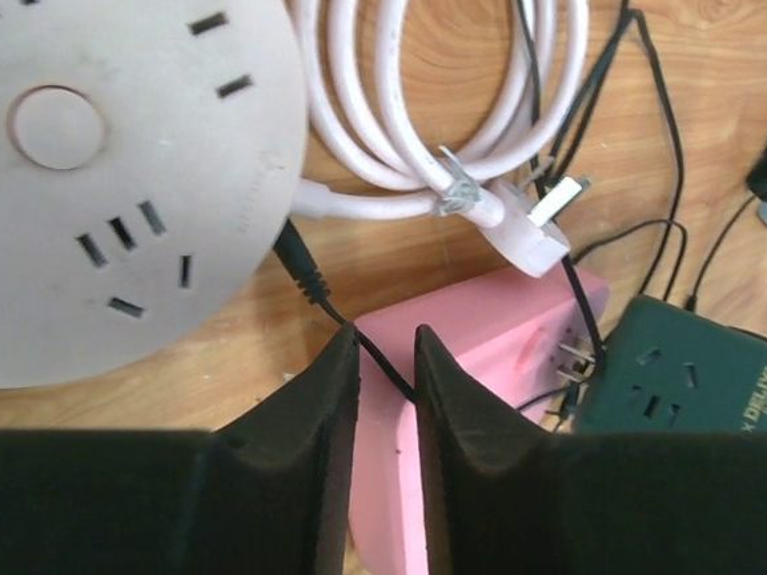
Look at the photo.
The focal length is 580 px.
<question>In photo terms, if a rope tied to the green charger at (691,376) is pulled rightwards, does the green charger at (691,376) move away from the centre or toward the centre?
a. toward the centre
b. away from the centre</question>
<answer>b.</answer>
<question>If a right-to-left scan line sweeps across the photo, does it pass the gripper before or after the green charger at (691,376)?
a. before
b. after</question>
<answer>b.</answer>
